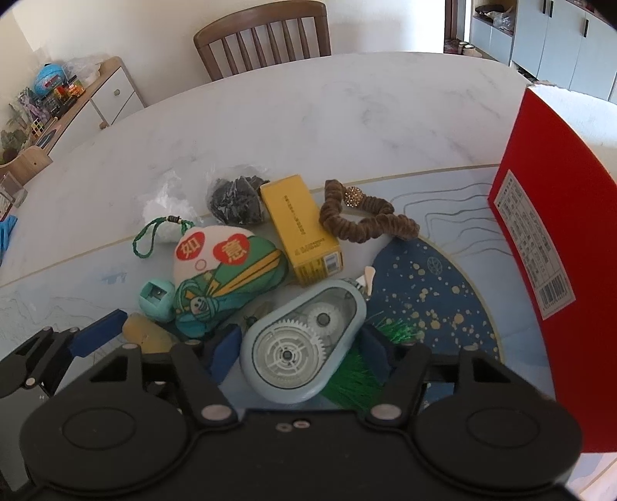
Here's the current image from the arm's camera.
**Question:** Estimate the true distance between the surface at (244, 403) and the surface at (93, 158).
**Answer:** 45.4 centimeters.

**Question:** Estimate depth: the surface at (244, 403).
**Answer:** 15.9 centimeters.

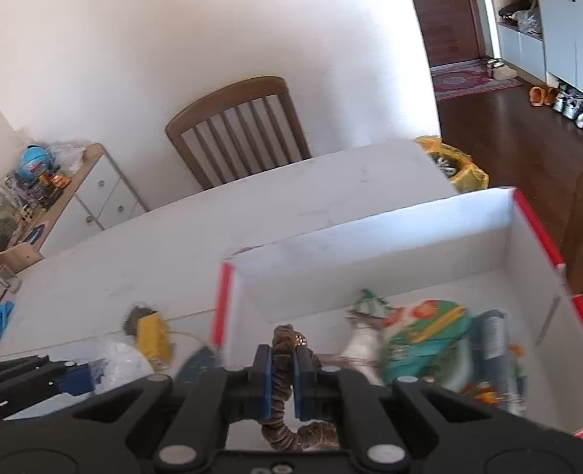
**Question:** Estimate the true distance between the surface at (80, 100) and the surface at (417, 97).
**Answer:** 128.4 centimeters.

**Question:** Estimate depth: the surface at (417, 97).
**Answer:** 121.0 centimeters.

